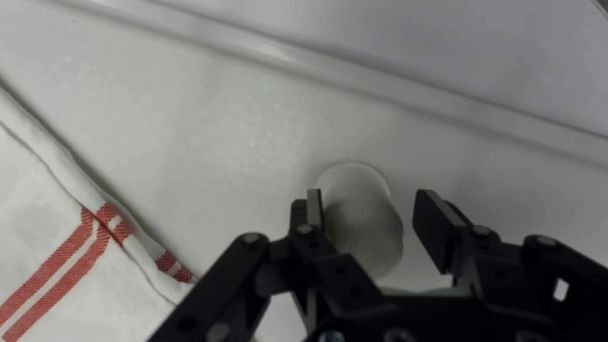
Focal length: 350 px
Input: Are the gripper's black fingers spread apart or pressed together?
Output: Spread apart
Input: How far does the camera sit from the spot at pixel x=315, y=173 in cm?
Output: 20.8
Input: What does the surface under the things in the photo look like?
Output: Smooth and whitish
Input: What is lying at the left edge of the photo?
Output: A white cloth with red stripes
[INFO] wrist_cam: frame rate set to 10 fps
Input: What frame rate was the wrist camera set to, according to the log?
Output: 10 fps
